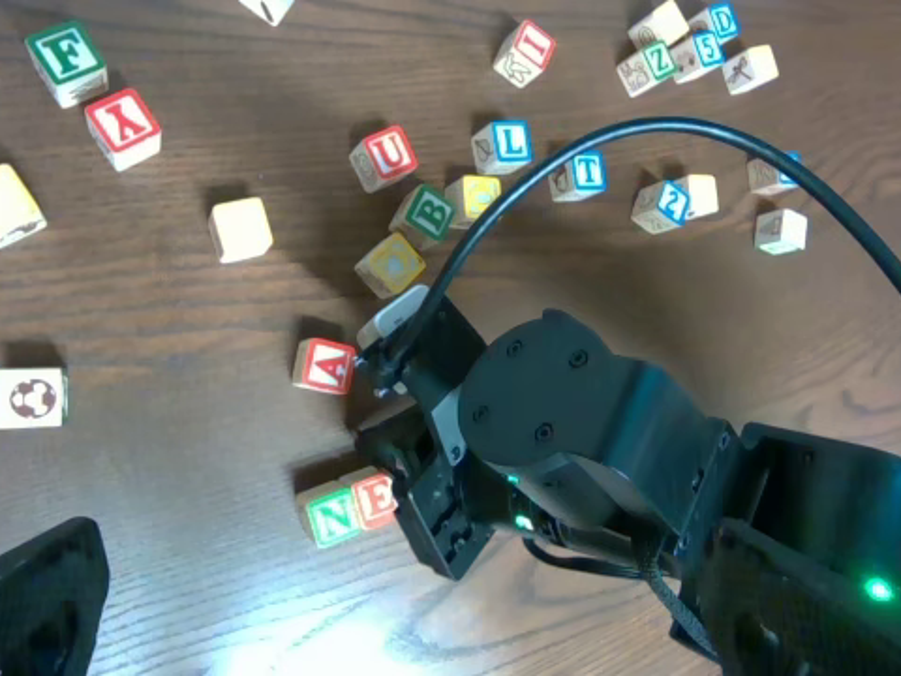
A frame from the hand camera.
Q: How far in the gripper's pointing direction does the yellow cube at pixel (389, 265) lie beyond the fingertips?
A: Around 12.1 in.
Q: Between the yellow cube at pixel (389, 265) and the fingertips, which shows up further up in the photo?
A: The yellow cube at pixel (389, 265).
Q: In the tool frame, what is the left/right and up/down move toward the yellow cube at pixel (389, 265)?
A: Left: 0.2 in, down: 2.4 in.
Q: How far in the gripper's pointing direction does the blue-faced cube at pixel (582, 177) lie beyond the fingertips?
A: Around 15.7 in.
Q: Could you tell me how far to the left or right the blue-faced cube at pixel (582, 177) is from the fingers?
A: Right: 5.5 in.
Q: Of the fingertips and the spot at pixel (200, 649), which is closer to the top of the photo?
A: The fingertips.
